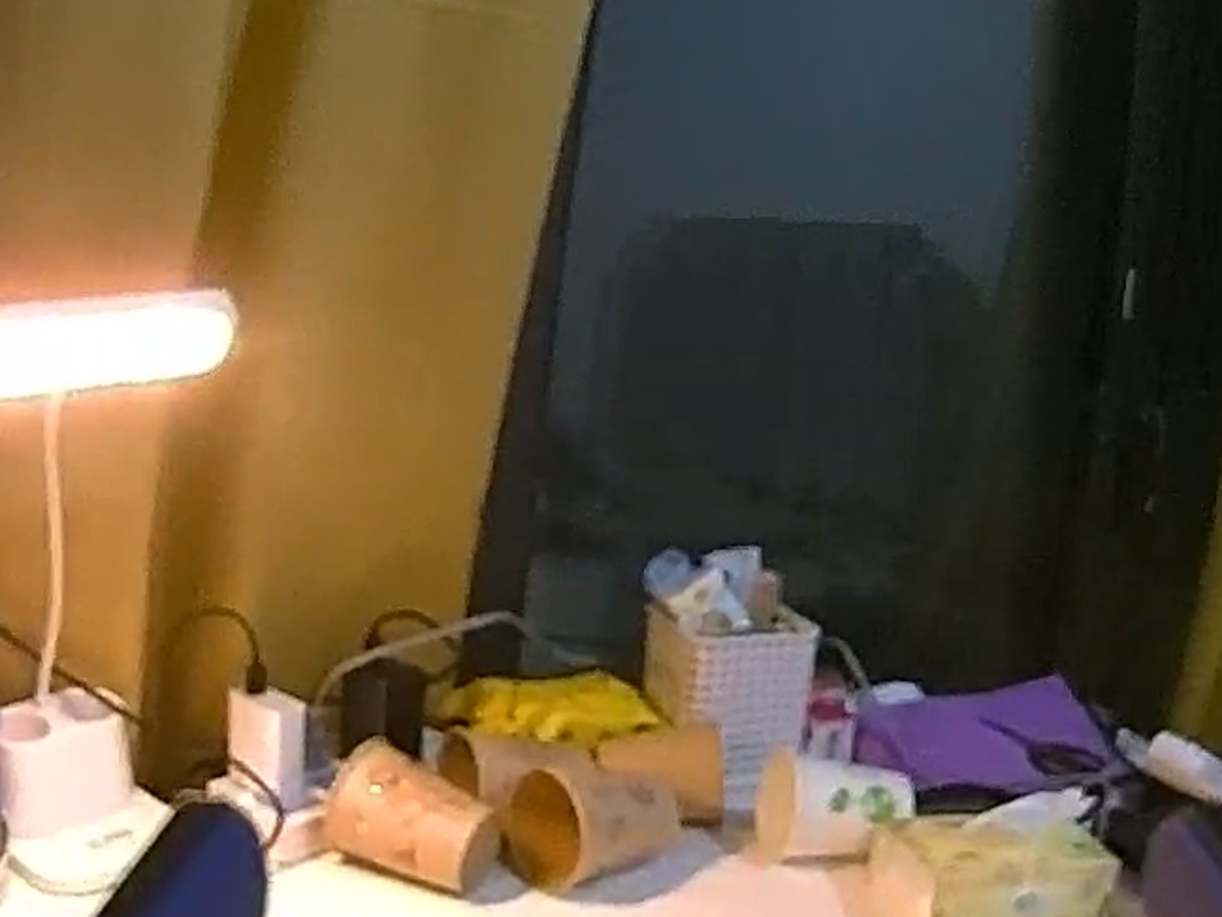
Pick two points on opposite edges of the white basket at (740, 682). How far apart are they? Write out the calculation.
Physical span ≈ 10.7 cm
Opposite edges: (656, 704), (806, 712)
Span in pixels = √((806 − 656)² + (712 − 704)²) = 150 px
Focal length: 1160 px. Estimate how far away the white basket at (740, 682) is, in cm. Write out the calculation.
Distance from the camera = focal length × physical span / span in pixels = 1160 × 10.7 / 150 = 82.7 cm
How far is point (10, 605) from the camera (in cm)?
55.0
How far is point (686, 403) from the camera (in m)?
0.980
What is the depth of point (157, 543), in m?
0.615
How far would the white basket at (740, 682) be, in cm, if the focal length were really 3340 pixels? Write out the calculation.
Distance from the camera = focal length × physical span / span in pixels = 3340 × 10.7 / 150 = 238.3 cm
